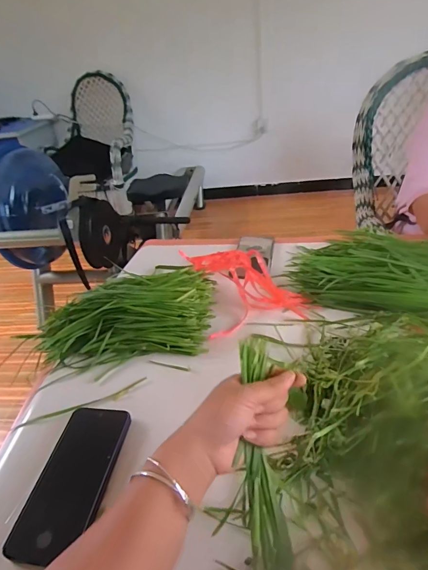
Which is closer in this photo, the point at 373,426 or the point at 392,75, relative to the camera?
the point at 373,426

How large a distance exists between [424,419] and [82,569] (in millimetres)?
330

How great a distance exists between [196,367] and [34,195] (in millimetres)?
1259

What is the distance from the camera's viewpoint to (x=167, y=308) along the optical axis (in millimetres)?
577

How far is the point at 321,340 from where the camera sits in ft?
1.792

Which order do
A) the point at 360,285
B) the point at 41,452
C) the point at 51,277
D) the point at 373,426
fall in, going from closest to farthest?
the point at 373,426
the point at 41,452
the point at 360,285
the point at 51,277

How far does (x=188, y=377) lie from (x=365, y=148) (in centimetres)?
107.6

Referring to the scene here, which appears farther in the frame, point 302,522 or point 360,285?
point 360,285

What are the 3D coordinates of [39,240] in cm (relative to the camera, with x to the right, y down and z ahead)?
(-68.3, -17.5, 144.5)

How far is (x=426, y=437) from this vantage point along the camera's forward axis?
366 mm

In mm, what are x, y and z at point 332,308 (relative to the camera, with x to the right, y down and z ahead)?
(195, 39, 611)

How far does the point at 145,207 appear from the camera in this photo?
2.789 meters

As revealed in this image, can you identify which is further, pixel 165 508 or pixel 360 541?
pixel 360 541

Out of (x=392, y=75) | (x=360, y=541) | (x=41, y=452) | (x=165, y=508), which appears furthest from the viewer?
(x=392, y=75)

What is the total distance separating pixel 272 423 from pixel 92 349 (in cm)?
31.8

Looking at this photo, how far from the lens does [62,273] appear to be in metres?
1.714

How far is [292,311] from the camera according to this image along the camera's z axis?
0.616 metres

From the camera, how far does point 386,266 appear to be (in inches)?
23.34

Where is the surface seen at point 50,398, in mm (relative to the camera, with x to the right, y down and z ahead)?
(-229, 159, 518)

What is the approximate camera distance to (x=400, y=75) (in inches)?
45.38

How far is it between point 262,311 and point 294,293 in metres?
0.068

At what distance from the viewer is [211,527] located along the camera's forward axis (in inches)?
14.06

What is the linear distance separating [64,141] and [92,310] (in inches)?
95.93
